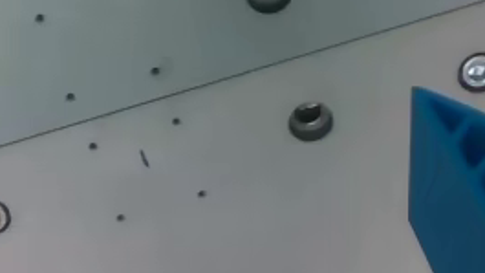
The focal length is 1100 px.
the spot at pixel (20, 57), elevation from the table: 0.0 centimetres
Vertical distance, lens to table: 40.0 centimetres
